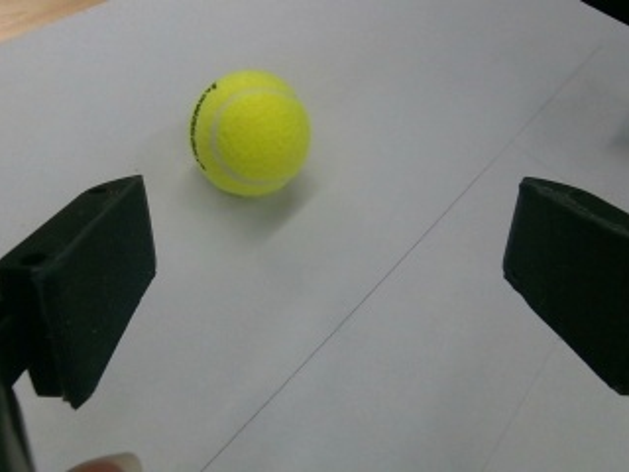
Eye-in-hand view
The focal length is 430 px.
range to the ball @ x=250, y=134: 206 millimetres.
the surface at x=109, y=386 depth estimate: 187 millimetres.
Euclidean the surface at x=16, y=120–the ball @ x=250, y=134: 161 millimetres.
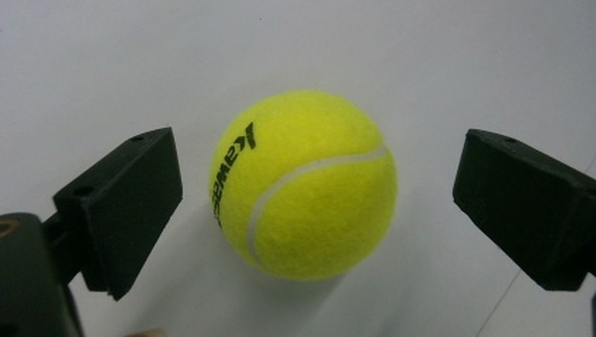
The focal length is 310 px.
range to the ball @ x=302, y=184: 81 millimetres.
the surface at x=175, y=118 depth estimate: 145 millimetres.
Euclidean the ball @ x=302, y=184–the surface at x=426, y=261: 96 millimetres.
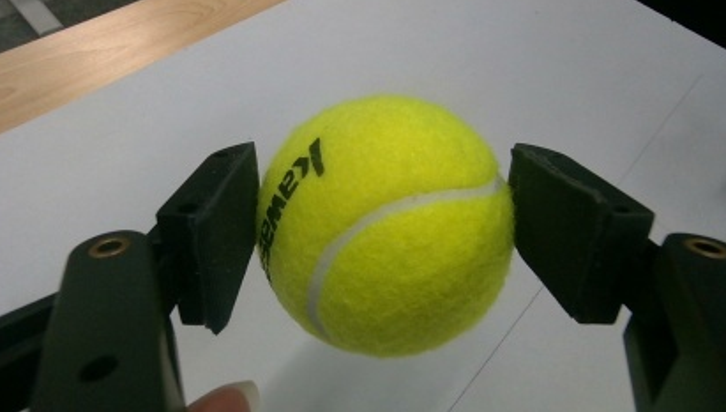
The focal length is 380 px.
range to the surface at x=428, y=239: 68 millimetres.
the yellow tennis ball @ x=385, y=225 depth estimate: 66 millimetres.
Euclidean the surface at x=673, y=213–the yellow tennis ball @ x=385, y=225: 303 millimetres.
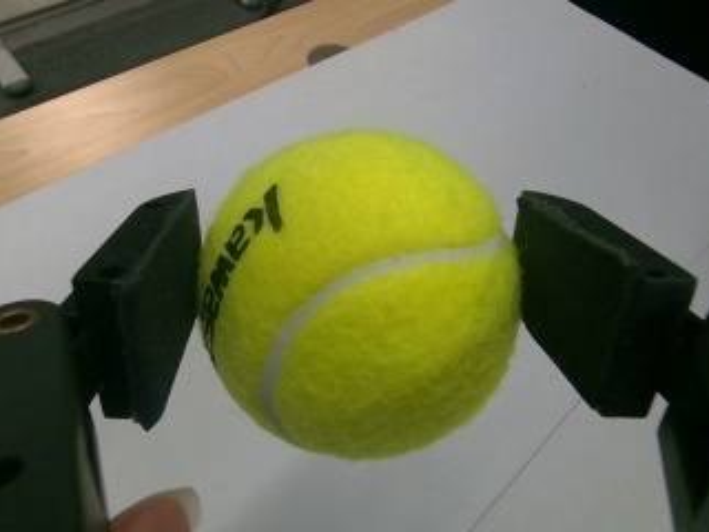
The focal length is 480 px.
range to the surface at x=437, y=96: 391 millimetres.
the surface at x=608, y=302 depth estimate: 81 millimetres.
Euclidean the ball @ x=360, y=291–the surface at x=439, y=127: 328 millimetres.
